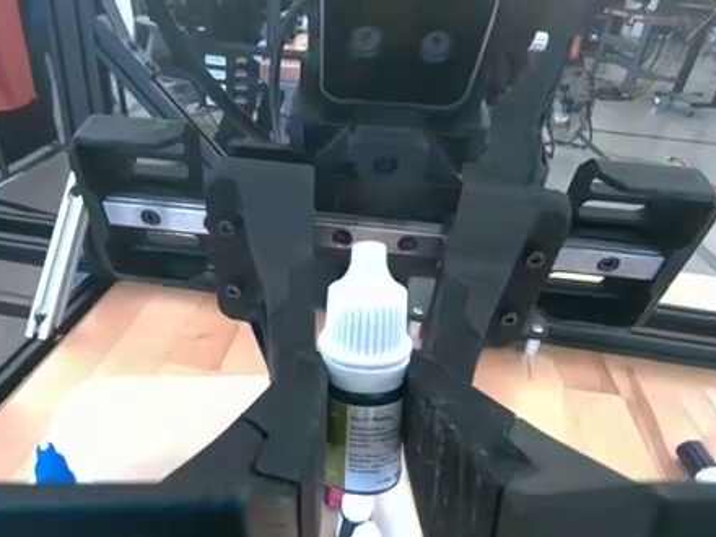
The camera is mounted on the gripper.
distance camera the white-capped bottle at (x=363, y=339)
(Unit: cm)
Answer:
9.1 cm
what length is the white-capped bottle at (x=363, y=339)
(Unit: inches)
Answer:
1.9 in
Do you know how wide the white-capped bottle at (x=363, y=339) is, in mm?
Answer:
14 mm
